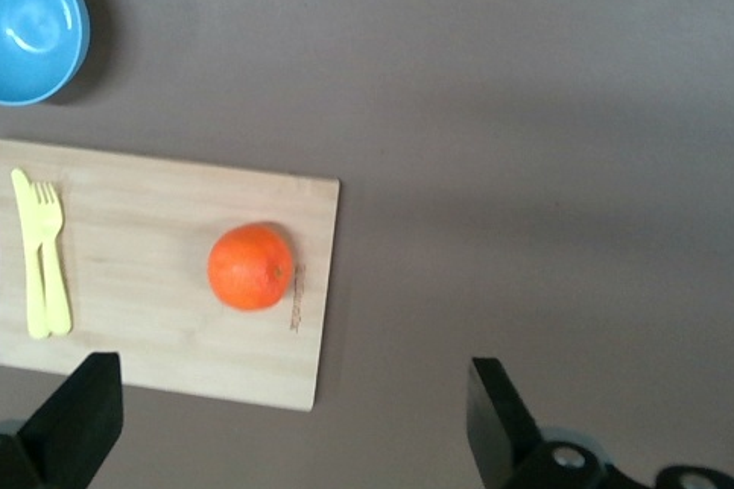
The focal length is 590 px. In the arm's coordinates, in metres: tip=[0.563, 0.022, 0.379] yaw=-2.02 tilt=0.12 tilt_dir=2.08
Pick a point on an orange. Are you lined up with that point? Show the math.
Orange: pixel (253, 260)
Going straight down, the gripper lands at: (350, 157)
Gap right in the image ≈ -0.078 m
Gap up in the image ≈ -0.072 m
Image right, in the arm's axes = (cos(yaw), sin(yaw)) = (cos(-2.02), sin(-2.02)) = (-0.434, -0.901)
Image up, in the arm's axes = (-sin(yaw), cos(yaw)) = (0.901, -0.434)
Move = gap right × image right + gap up × image up = -0.078 × (-0.434, -0.901) + (-0.072) × (0.901, -0.434) = (-0.031, 0.102) m
New position = tip + move = (0.563, 0.022) + (-0.031, 0.102) = (0.532, 0.124) m
Length of the move = √((-0.031)² + 0.102²) = 0.107 m
Lined up (within 0.02 m)? 0.107 ≥ 0.02, so no
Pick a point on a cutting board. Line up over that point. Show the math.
Cutting board: pixel (148, 217)
Going straight down, the gripper lands at: (350, 157)
Gap right in the image ≈ -0.190 m
Gap up in the image ≈ -0.053 m
Image right, in the arm's axes = (cos(yaw), sin(yaw)) = (cos(-2.02), sin(-2.02)) = (-0.434, -0.901)
Image up, in the arm's axes = (-sin(yaw), cos(yaw)) = (0.901, -0.434)
Move = gap right × image right + gap up × image up = -0.190 × (-0.434, -0.901) + (-0.053) × (0.901, -0.434) = (0.035, 0.194) m
New position = tip + move = (0.563, 0.022) + (0.035, 0.194) = (0.598, 0.216) m
Length of the move = √(0.035² + 0.194²) = 0.197 m
Lined up before the move (within 0.02 m)? 0.197 ≥ 0.02, so no
